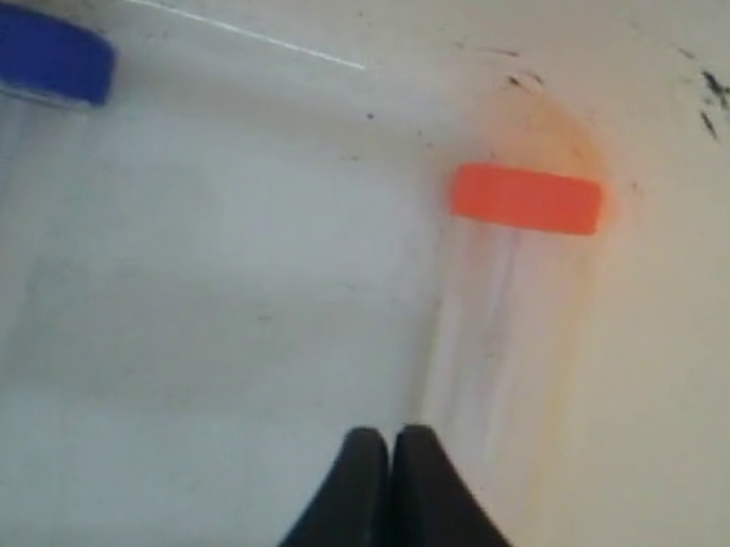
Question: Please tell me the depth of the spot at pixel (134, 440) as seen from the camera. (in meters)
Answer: 0.186 m

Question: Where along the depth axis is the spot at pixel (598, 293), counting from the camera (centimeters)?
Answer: 19.0 cm

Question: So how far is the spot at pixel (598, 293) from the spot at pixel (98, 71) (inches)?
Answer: 4.7 in

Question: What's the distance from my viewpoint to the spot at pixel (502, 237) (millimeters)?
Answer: 197 mm

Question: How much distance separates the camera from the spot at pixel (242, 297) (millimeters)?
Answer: 189 mm

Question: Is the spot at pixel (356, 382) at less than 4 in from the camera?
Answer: no

